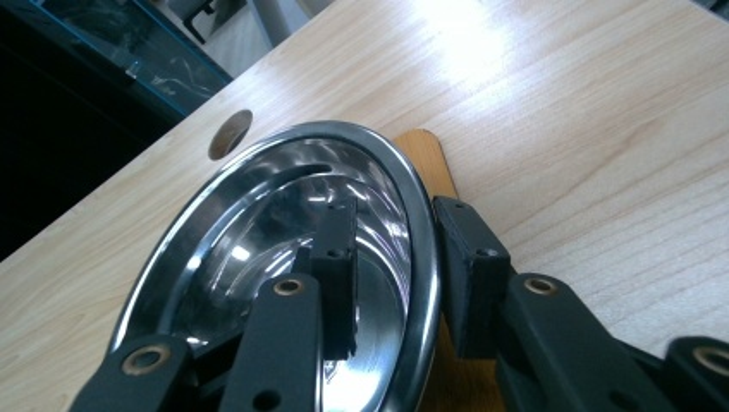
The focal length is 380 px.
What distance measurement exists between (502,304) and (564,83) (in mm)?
114

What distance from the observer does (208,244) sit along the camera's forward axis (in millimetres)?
174

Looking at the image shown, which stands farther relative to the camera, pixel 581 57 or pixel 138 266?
pixel 138 266

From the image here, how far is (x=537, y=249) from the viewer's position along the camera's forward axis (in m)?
0.12

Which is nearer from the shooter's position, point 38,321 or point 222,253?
point 222,253

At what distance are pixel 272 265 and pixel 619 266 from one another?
133 mm

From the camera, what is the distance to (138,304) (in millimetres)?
153

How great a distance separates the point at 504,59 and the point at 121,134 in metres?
1.32

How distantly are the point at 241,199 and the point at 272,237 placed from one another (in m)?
0.02

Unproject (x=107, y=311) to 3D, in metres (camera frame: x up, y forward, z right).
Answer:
(-0.077, 0.270, -0.186)

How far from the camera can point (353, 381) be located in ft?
0.37

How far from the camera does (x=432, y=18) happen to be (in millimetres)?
220

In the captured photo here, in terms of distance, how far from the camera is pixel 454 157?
0.525 feet

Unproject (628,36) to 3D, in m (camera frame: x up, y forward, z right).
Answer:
(0.065, 0.141, 0.101)

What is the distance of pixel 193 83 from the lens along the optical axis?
5.076ft

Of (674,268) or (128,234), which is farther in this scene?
(128,234)

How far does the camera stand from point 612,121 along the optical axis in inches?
5.07

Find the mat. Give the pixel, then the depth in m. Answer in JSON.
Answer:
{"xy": [425, 155], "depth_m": 0.166}

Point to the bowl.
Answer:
(284, 258)
